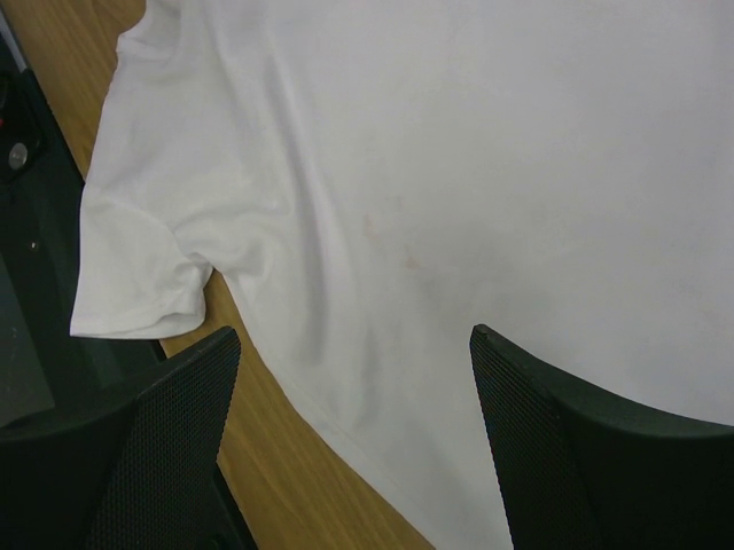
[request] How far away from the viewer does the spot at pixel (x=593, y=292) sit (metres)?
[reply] 0.241 m
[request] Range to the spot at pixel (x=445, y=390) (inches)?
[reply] 10.5 in
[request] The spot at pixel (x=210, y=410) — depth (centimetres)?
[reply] 12.5 cm
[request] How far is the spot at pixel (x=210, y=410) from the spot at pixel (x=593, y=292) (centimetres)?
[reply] 20.4 cm
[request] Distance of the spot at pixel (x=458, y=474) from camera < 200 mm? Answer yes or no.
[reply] no
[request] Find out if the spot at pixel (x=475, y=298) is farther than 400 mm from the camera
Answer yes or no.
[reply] no
